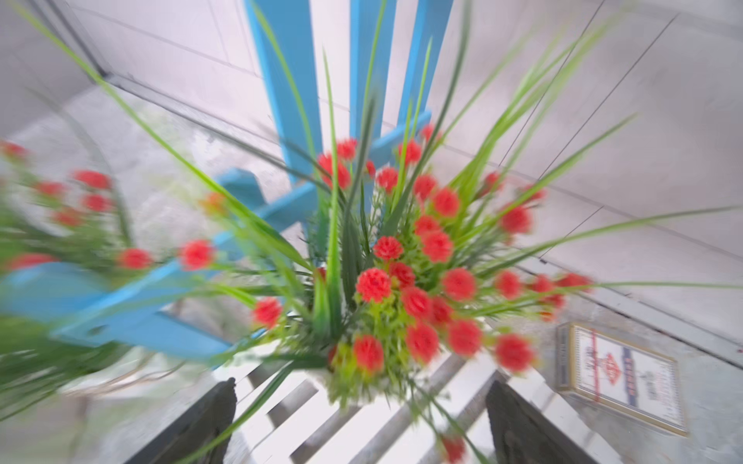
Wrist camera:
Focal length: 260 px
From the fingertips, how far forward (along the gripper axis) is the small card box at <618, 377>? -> 8.9 cm
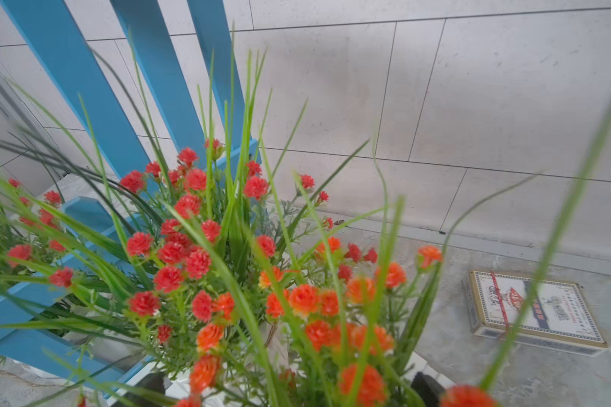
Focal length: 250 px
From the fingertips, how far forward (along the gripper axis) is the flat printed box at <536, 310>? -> 11.3 cm
